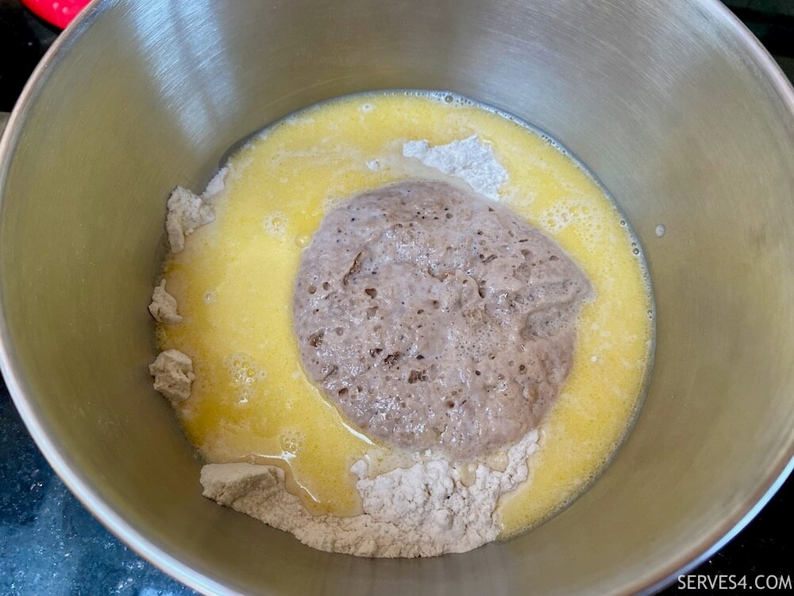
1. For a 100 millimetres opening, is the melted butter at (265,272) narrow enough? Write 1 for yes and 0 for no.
0
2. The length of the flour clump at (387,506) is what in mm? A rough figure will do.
101
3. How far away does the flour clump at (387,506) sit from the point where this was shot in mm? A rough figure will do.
290
